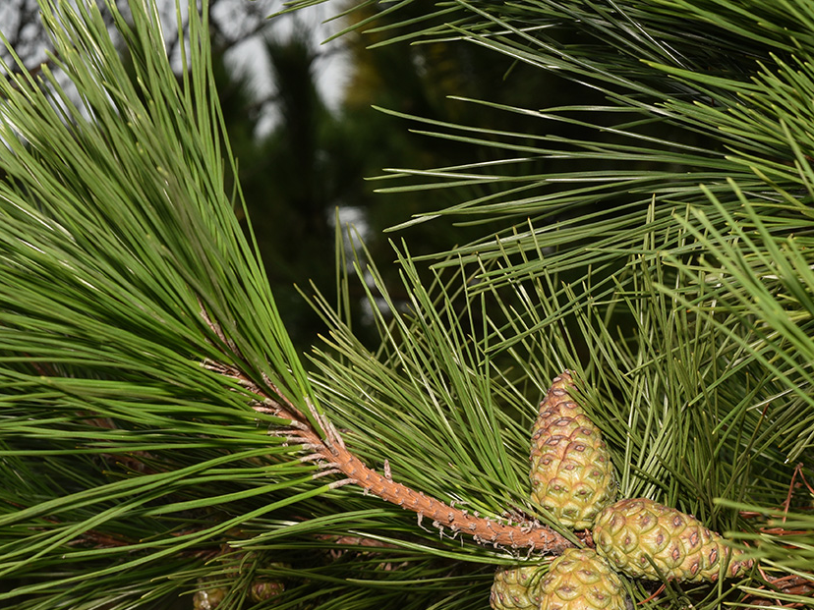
In the actual world, the orange-brown twig located at x=383, y=483 is how far from the cluster of pine cone located at x=590, y=573, in cm? 9.8 cm
How long is the orange-brown twig located at x=383, y=483 in reality, in cm? 17.1 cm
Please work out how wide the orange-brown twig located at x=383, y=483 is. [cm] 1.2 cm
